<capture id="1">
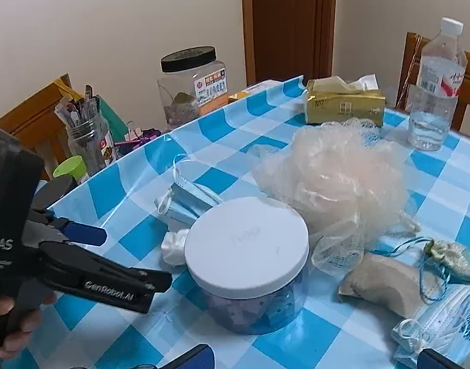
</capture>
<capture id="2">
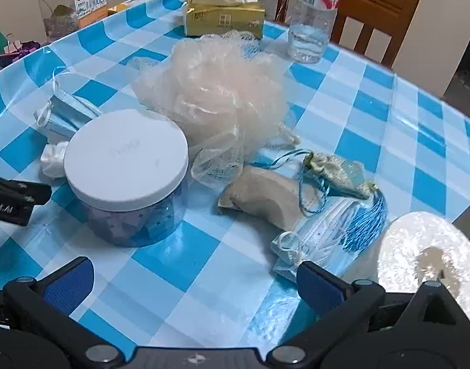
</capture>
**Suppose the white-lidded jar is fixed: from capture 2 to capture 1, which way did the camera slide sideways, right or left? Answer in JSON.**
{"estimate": "left"}

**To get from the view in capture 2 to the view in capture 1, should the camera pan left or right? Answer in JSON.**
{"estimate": "left"}

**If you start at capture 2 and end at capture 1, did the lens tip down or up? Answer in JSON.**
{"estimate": "up"}

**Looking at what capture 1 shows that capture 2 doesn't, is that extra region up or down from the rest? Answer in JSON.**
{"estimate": "up"}

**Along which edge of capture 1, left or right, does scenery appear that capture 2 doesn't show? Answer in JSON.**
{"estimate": "left"}

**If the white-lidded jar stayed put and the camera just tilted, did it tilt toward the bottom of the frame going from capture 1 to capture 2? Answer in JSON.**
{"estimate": "yes"}

